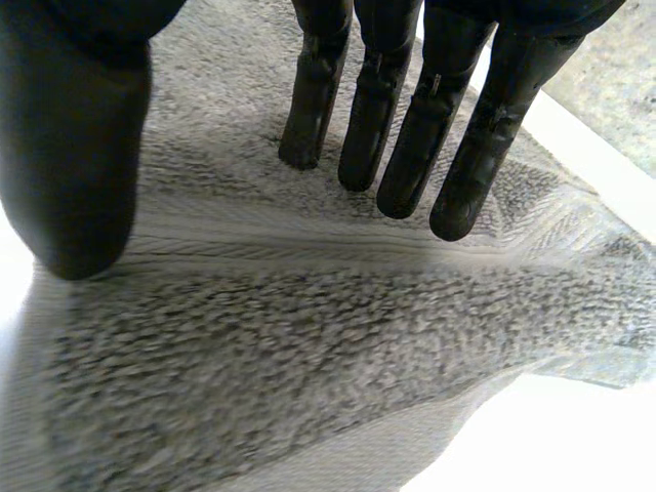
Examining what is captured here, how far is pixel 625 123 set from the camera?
0.609 meters

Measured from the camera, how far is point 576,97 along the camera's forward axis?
0.641 meters

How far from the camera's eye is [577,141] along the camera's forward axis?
53.8 centimetres

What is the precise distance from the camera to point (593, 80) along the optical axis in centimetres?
62.1

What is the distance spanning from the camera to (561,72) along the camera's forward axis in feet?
2.116

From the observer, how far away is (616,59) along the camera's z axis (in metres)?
0.597

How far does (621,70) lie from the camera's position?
59.7cm

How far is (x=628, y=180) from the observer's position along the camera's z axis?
21.09 inches
